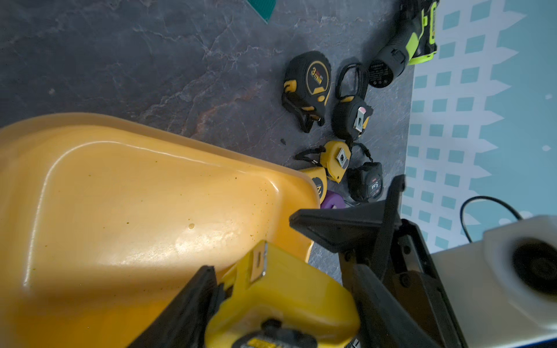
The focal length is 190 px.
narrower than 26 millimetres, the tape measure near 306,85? No.
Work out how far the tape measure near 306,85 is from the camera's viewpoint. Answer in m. About 0.231 metres from the camera.
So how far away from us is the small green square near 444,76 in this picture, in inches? Roughly 19.6 inches.
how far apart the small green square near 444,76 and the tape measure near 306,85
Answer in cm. 48.9 centimetres
